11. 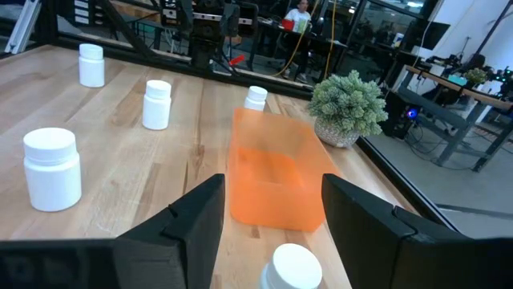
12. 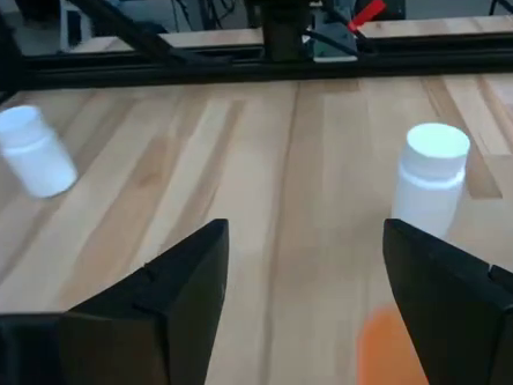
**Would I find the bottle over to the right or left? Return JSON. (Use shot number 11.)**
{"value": "left"}

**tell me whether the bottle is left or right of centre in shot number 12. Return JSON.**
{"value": "left"}

